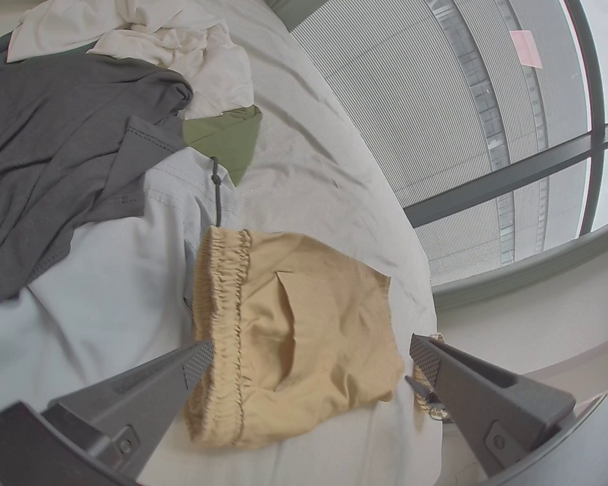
Query: What is the depth separation between point (293, 201) and point (411, 248), the farther of the two?
(1) 0.472 m
(2) 0.685 m
(3) 0.995 m
(4) 1.444 m
Result: 2
Query: What's the camera's distance to point (260, 52)?
(1) 0.730 m
(2) 0.390 m
(3) 1.366 m
(4) 0.209 m
Result: 2
Query: In this picture, how far from the camera is point (476, 186)?
(1) 1.121 m
(2) 0.747 m
Result: 1
Query: How far apart, point to point, are point (293, 201) and point (456, 276)?
(1) 1.987 m
(2) 1.114 m
Result: 1
